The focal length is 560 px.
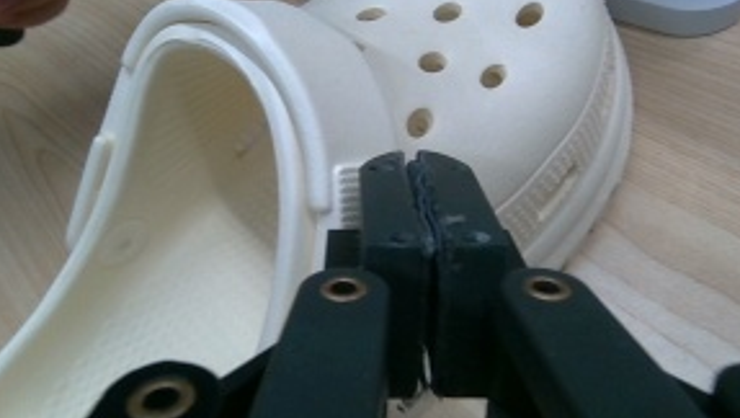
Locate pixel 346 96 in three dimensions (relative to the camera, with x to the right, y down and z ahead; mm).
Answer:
(-4, -22, 107)

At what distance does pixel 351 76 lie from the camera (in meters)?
0.114

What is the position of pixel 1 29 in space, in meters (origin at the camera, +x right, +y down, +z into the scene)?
(-0.131, -0.064, 0.193)

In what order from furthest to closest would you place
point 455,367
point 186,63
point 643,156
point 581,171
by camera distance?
point 643,156 → point 581,171 → point 186,63 → point 455,367

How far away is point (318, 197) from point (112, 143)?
0.084 m

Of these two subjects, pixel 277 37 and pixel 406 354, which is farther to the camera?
pixel 277 37

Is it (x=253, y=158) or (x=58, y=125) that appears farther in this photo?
(x=58, y=125)

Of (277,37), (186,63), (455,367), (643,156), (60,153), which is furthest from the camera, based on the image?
(60,153)

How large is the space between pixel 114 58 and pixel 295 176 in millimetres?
247

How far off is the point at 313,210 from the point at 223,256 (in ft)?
0.323

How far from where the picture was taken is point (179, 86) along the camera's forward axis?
140 mm

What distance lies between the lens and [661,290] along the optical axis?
164mm

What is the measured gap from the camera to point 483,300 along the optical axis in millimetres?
77

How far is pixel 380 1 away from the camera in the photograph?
15.6 cm

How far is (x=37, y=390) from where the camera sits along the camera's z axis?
167 millimetres

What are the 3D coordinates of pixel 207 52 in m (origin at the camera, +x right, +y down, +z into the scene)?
(-0.038, -0.037, 0.129)

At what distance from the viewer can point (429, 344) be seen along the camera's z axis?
0.082 m

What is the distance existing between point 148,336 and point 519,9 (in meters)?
0.143

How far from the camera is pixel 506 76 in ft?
0.467

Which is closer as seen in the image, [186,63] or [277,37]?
[277,37]

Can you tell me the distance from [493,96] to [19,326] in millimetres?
202

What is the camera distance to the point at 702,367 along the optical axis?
0.500ft

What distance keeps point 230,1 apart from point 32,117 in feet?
0.746
